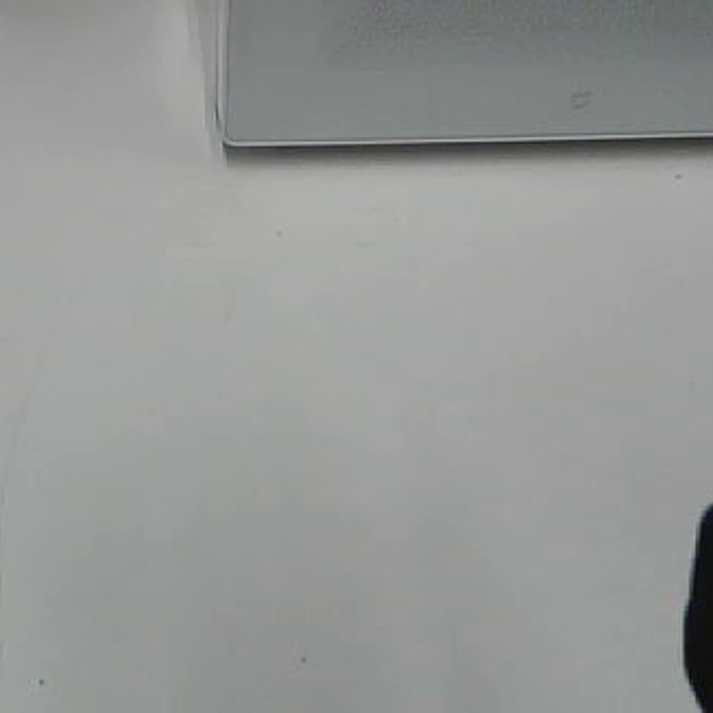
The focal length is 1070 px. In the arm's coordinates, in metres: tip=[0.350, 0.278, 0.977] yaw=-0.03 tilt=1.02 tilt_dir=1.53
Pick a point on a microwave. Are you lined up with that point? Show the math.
Microwave: at (380, 7)
Where the gripper would land if it went straight down: below the image
Offset right in the image ≈ 0.059 m
Offset up in the image ≈ 0.371 m
Image right, in the arm's axes = (cos(yaw), sin(yaw)) = (cos(-0.03), sin(-0.03)) = (1.000, -0.030)
Image up, in the arm's axes = (-sin(yaw), cos(yaw)) = (0.030, 1.000)
Move = offset right × image right + offset up × image up = 0.059 × (1.000, -0.030) + 0.371 × (0.030, 1.000) = (0.070, 0.369) m
New position = tip + move = (0.350, 0.278) + (0.070, 0.369) = (0.420, 0.647) m
Length of the move = √(0.070² + 0.369²) = 0.376 m
Lined up (within 0.02 m)? 0.376 ≥ 0.02, so no
